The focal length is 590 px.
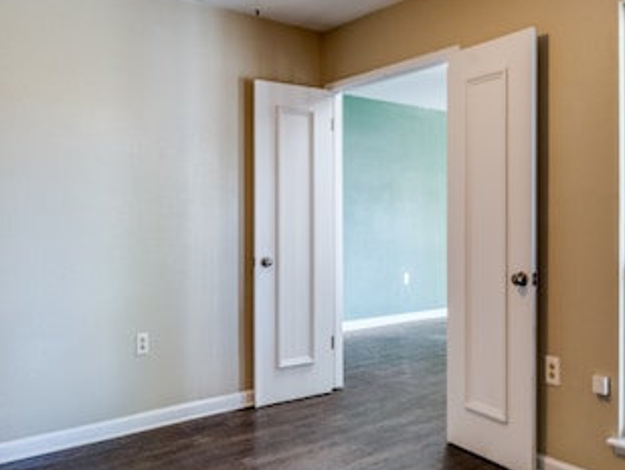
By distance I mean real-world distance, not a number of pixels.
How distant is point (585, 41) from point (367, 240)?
432 cm

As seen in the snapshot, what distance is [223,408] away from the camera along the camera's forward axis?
3736 millimetres

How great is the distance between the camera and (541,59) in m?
2.70

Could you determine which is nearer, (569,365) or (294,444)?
(569,365)

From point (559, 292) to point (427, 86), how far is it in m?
3.86

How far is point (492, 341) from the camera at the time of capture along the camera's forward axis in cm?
285

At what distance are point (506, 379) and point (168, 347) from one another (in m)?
1.96

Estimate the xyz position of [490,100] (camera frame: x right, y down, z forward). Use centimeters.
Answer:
(87, -65, 283)

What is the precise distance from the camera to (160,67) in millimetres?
3546

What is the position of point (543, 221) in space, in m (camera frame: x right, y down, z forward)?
(1.08, -0.06, 2.68)

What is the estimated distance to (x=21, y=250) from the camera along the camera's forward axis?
312cm

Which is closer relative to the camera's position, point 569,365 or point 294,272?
point 569,365

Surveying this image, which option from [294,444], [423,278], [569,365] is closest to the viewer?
[569,365]

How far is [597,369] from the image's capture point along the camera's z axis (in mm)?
2470

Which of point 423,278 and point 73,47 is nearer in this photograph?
point 73,47

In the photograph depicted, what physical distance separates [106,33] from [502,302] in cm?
256

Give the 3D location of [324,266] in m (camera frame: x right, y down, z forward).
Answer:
(0.10, 0.22, 4.03)

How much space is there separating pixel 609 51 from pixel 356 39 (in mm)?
1845

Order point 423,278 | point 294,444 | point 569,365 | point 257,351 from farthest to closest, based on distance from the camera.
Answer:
point 423,278, point 257,351, point 294,444, point 569,365

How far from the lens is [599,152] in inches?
96.8

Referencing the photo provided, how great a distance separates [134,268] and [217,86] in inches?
48.6

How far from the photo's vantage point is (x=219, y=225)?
376cm

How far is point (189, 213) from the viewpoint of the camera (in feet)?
12.0
